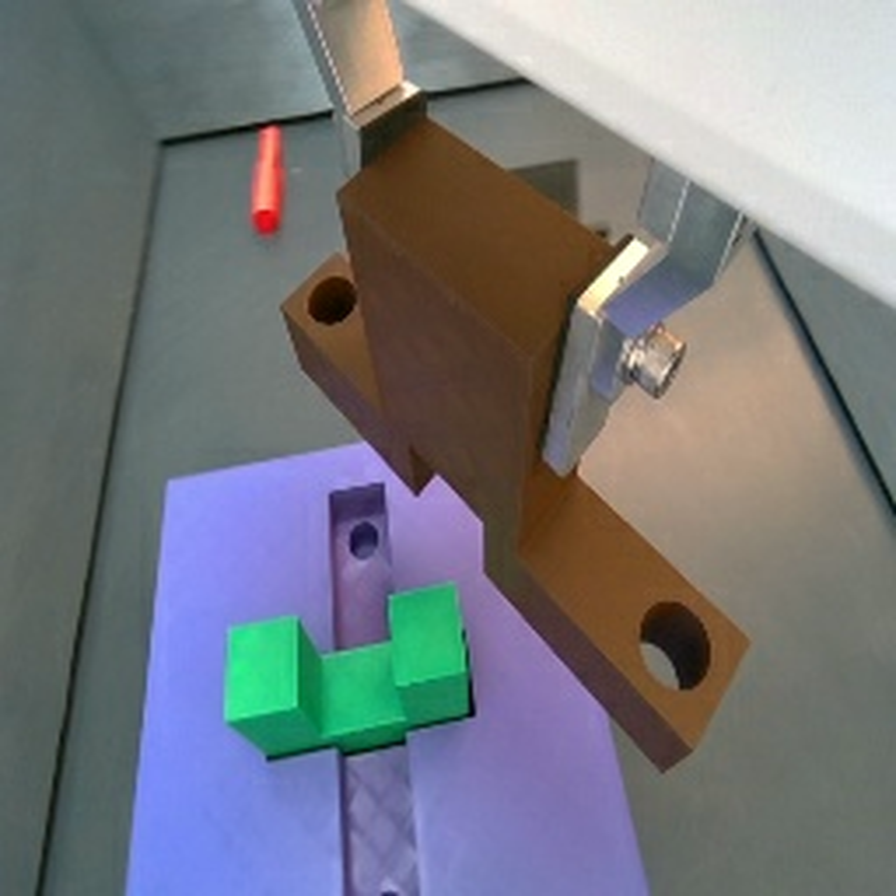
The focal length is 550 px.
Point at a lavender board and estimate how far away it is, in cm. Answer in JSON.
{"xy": [519, 799], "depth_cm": 25.4}
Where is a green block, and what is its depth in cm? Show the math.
Location: (432, 663)
Edges: (392, 662), (464, 649)
Apparent size = √((464 − 392)² + (662 − 649)²) = 73 px
Actual size ≈ 3.0 cm
Distance = focal length × actual size / apparent size = 550 × 3.0 / 73 = 22.6 cm
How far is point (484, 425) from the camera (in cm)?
14.9
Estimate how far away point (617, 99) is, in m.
0.070
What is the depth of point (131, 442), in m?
0.414
